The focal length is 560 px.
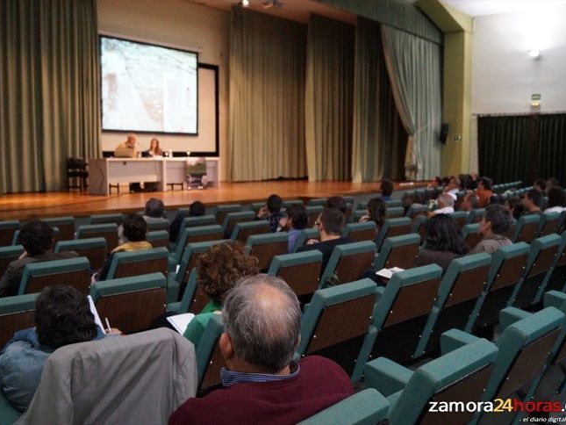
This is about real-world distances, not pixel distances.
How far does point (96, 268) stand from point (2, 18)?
7.27m

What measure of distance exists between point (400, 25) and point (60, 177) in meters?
8.35

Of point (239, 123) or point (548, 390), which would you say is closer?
point (548, 390)

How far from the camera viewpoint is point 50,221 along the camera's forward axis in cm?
555

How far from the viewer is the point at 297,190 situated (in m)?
11.1

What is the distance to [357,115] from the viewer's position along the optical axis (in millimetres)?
14703

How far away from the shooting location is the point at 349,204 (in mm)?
7602

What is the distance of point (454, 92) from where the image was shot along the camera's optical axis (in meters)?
14.9

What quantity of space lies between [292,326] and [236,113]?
12.7 m

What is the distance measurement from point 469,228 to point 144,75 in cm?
874

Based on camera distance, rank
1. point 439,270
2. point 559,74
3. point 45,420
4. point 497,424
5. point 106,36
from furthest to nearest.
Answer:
point 559,74
point 106,36
point 439,270
point 497,424
point 45,420

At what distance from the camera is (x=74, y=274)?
3.24m

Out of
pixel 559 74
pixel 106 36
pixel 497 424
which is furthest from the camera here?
pixel 559 74

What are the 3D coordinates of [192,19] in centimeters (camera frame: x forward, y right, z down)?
(1289, -208, -442)

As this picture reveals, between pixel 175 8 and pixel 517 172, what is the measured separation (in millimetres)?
9345

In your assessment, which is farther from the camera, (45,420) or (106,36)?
(106,36)

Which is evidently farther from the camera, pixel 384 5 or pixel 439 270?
pixel 384 5

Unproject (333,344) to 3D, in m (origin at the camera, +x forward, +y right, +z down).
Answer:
(2.70, 0.24, 0.64)

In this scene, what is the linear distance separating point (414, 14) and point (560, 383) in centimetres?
1264

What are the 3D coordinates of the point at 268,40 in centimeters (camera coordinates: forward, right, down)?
(1432, -36, -438)

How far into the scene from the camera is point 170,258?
4.73 meters

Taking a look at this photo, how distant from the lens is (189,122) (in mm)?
12922

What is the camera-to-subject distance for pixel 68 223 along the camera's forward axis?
5.69 m
